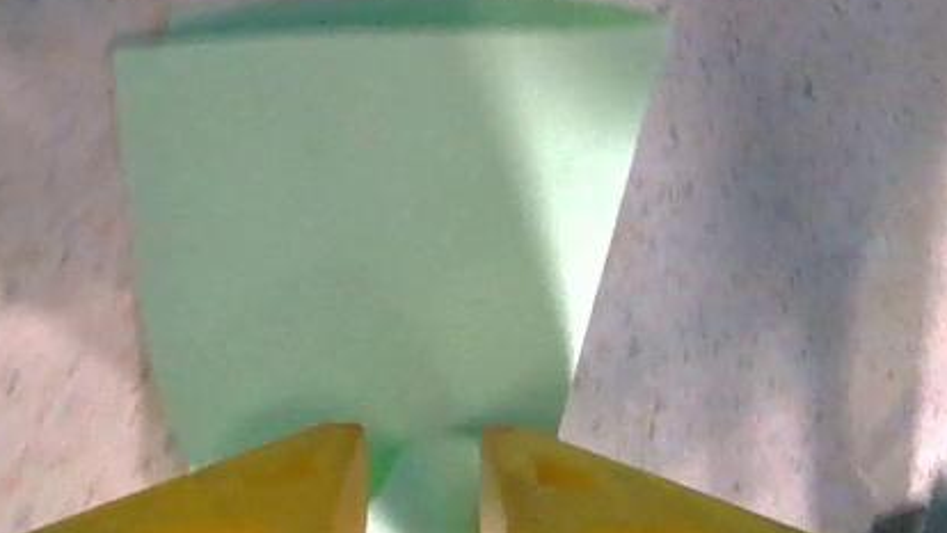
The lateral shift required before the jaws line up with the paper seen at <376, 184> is 0.9 cm to the left.
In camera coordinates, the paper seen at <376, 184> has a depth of 16.8 cm.
